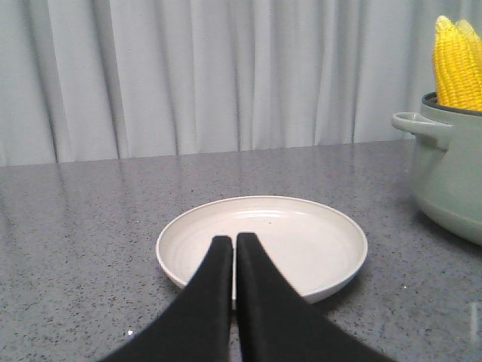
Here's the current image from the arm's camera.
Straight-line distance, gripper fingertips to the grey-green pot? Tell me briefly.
My estimate: 31.8 cm.

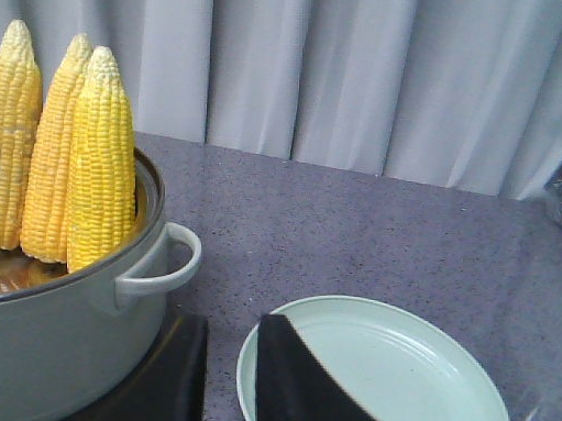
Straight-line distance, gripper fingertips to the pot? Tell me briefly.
My estimate: 23.7 cm.

